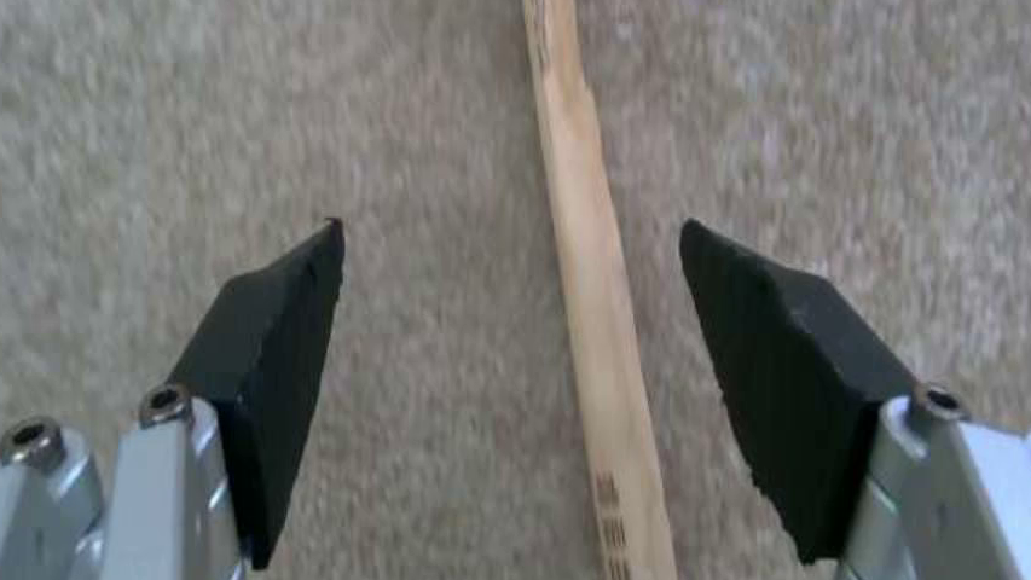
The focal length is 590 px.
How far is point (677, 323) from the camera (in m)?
0.16
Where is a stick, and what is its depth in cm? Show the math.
Pixel: (606, 354)
Edges: (557, 243), (618, 234)
Apparent span = √((618 − 557)² + (243 − 234)²) = 62 px
Actual span ≈ 1.7 cm
Distance from the camera = focal length × actual span / apparent span = 590 × 1.7 / 62 = 16.2 cm
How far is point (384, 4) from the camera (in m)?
0.17
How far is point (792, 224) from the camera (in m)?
0.17
